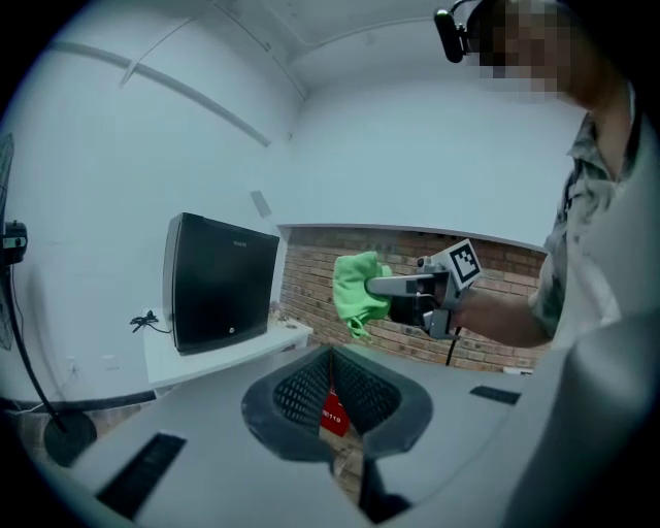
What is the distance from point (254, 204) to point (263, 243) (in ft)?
2.56

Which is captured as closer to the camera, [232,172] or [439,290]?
[439,290]

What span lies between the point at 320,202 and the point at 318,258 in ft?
1.38

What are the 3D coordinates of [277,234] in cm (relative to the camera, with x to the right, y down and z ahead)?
(-44.5, -26.7, 129.0)

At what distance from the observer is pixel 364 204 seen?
0.91 metres

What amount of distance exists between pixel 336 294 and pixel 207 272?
18.83 inches

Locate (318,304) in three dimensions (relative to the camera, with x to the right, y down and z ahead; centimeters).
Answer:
(-8.8, 29.9, 116.7)

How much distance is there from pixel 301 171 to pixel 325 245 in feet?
2.23

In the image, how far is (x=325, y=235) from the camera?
119.5 cm

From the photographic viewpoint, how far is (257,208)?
48.61 inches

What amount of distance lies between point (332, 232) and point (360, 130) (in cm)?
84.4

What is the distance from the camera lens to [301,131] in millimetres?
1277

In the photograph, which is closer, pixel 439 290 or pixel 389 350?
pixel 439 290

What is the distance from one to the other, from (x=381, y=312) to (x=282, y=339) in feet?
2.11

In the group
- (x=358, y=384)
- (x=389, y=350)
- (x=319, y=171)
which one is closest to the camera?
(x=358, y=384)

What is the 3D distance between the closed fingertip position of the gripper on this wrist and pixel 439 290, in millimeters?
183

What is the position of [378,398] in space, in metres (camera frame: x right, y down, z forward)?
(0.024, 0.066, 0.061)

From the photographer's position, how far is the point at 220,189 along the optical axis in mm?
927

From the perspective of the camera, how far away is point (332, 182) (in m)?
1.04

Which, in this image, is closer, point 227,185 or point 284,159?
point 227,185

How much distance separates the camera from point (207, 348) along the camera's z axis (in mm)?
461

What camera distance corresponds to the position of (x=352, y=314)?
0.703ft

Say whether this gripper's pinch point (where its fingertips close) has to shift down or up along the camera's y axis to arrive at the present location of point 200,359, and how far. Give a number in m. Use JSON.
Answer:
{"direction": "down", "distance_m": 0.280}

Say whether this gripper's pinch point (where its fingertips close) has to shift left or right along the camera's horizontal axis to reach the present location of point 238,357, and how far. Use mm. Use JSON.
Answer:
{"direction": "left", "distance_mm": 357}

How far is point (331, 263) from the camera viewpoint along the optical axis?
114.9 cm

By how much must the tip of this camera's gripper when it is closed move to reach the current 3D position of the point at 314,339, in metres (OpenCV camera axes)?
(-0.132, 0.533, 1.049)

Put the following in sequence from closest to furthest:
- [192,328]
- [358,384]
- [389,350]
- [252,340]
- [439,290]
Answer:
[358,384] → [439,290] → [192,328] → [252,340] → [389,350]
